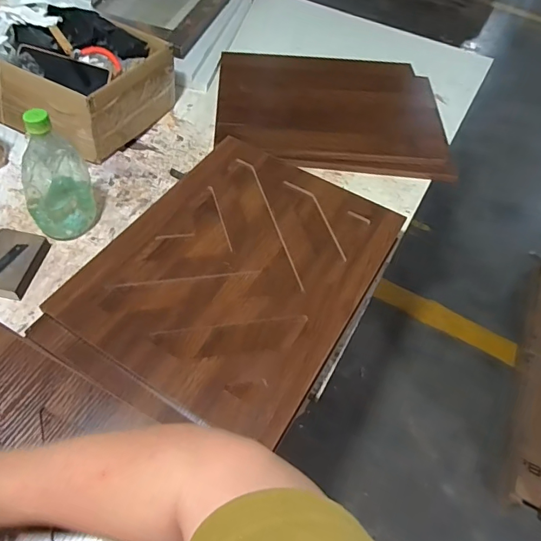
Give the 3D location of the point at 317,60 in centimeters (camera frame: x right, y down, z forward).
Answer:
(10.2, -48.8, 104.1)

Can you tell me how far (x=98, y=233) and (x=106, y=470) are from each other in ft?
1.525

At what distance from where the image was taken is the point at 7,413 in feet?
1.330

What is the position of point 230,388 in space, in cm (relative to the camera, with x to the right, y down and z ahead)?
(-4.9, 13.6, 49.1)

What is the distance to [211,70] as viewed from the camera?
0.966 m

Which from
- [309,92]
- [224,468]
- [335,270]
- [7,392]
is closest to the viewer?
[224,468]

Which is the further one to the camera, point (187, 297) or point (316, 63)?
point (316, 63)

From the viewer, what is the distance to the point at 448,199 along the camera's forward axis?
8.363 ft

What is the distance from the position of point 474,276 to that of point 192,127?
1.650 m

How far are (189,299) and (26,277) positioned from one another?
0.241m

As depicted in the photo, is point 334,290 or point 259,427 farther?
point 334,290

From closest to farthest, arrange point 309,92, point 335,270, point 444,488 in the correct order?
point 335,270 → point 309,92 → point 444,488

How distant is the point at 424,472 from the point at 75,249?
1.225 meters

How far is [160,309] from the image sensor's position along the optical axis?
548 millimetres

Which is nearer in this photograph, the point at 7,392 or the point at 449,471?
the point at 7,392

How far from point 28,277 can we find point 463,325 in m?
1.614

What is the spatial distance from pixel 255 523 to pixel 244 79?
923mm

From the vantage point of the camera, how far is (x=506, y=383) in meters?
1.605

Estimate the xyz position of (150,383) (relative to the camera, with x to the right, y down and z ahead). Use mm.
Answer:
(-143, 133, 491)

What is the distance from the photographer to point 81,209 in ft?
2.082

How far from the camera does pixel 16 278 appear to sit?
1.893 ft

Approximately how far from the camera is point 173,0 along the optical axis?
41.24 inches

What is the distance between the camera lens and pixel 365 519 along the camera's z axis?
1267 millimetres
